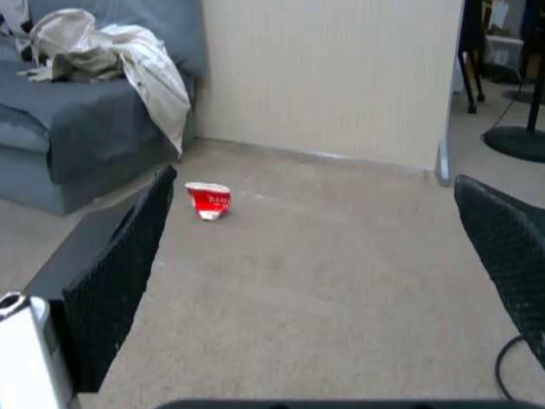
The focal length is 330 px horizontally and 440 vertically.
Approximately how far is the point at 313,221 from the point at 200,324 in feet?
1.48

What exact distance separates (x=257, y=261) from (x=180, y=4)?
0.98 m

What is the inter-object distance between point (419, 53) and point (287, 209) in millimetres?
691

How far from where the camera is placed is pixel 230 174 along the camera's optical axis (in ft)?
4.32

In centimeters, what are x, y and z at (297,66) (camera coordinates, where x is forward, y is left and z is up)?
(140.5, -10.8, 44.4)

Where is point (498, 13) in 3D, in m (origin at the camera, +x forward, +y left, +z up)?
(3.206, -2.328, 1.471)

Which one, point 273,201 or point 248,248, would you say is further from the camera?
point 273,201

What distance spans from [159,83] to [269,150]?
506mm

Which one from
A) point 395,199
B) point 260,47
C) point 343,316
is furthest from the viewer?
point 260,47

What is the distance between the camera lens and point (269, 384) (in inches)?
23.42

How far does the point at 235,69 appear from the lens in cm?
151.3

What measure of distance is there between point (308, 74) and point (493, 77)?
2.42 metres

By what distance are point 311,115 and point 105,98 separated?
0.80 m

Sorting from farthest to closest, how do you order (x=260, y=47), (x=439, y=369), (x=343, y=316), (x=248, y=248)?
(x=260, y=47) → (x=248, y=248) → (x=343, y=316) → (x=439, y=369)

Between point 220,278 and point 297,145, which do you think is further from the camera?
point 297,145

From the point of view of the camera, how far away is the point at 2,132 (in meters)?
1.06

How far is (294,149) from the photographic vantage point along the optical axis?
151.7 centimetres

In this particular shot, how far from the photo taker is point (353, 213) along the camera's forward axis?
1.08 metres

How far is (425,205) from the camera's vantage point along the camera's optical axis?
110.2cm

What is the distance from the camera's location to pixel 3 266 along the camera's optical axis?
90.8 cm

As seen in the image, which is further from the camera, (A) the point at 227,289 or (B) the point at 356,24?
(B) the point at 356,24

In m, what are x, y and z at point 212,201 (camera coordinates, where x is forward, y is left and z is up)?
(1.056, 0.189, 0.008)

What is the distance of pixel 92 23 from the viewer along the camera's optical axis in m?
1.41
